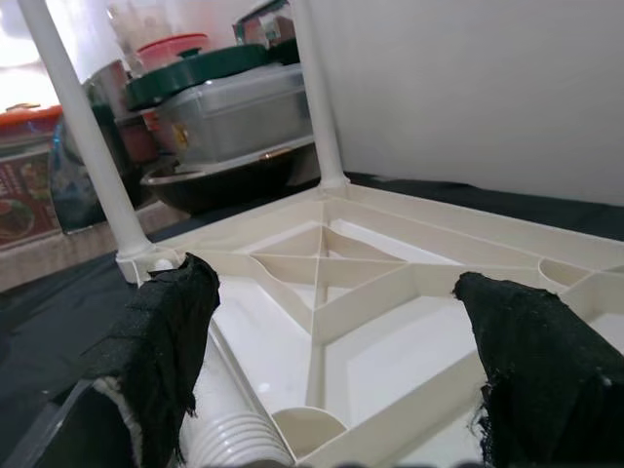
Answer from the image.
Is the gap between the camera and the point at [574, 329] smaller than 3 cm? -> No.
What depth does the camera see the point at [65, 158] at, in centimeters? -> About 87.8 cm.
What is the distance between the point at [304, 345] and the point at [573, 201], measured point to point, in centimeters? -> About 38.0 cm.
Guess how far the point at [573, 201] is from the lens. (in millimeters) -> About 468 mm.
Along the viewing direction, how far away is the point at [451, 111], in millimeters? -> About 582 mm.
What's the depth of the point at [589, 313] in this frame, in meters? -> About 0.243 m.
